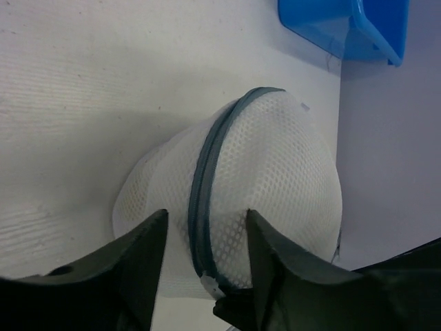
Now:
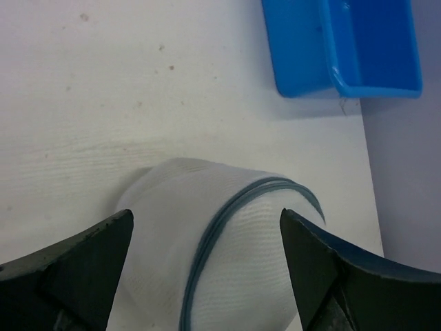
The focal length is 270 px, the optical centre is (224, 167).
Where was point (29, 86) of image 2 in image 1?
out of view
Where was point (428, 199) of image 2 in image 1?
[383, 169]
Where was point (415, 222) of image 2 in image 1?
[366, 189]
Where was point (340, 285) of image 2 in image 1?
on the gripper
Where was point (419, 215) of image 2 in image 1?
[372, 183]
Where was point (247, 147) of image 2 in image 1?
[240, 65]
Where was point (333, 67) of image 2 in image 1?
out of view
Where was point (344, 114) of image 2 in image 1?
[328, 69]
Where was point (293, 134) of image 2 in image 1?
[283, 69]
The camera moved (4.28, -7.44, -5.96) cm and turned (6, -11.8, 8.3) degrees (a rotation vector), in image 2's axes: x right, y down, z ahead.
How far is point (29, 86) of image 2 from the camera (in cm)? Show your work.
Match in image 1: out of view, so can't triangulate
Depth ≈ 25.0 cm
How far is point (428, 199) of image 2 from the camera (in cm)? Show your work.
Match in image 1: (383, 169)
Lens distortion: small
Without the rotation = (383, 169) rotated by (-6, 11.8, -8.3) degrees = (470, 169)
Disparity in x = 470 - 428 = 42 px
Pixels from centre = 470 - 224 = 246 px
Depth = (focal length · move right - pixels from centre · move ahead) / disparity = (270 · 4.28 - 246 · (-5.96)) / 42 = (1155.6 - (-1466.16)) / 42 = 2621.76 / 42 = 62.4 cm
